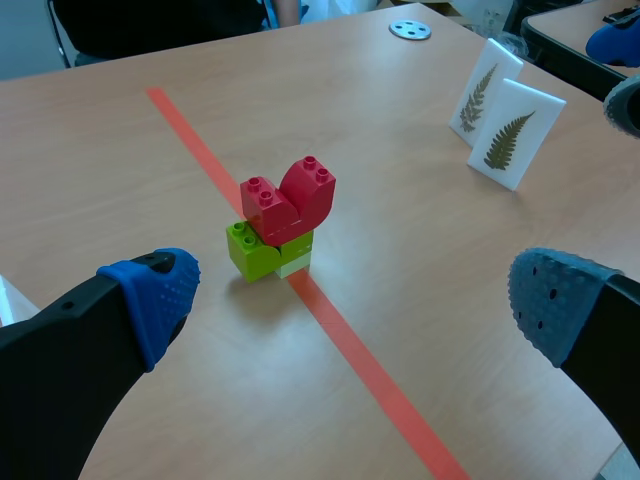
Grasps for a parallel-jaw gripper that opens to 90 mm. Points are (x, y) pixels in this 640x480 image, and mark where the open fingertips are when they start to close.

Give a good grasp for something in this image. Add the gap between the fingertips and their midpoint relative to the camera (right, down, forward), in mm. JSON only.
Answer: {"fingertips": [[236, 173], [317, 243]], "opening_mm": 88, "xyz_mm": [-35, -29, 283]}

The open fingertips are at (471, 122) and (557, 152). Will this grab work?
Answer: No

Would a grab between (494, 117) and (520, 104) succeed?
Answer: Yes

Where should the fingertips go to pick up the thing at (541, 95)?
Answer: [[484, 95], [556, 143]]

